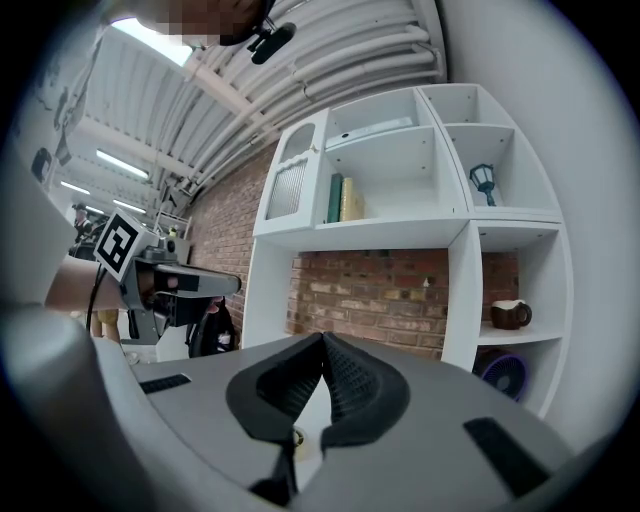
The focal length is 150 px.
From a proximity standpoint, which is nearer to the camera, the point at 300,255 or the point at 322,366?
the point at 322,366

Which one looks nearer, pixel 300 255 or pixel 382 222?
pixel 382 222

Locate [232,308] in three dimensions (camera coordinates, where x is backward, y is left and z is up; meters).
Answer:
(-1.161, 0.770, -0.453)

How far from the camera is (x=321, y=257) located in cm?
81.7

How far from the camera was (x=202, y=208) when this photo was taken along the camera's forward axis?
2.359 meters

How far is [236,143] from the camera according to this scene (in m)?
1.462

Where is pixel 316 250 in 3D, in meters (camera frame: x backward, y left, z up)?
(-0.743, 0.024, 0.029)

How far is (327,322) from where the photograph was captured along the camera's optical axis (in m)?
0.722

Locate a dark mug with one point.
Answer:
[511, 314]

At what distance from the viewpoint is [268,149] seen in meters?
1.502

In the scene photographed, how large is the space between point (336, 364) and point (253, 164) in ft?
6.889

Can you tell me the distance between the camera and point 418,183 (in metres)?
0.555

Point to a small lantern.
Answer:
(484, 183)

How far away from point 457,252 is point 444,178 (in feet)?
0.762

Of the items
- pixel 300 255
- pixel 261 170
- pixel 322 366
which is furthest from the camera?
pixel 261 170

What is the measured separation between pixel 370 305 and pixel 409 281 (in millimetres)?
198

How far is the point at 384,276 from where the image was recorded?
633mm

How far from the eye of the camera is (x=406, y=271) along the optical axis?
592 millimetres

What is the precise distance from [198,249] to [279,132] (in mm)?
2005
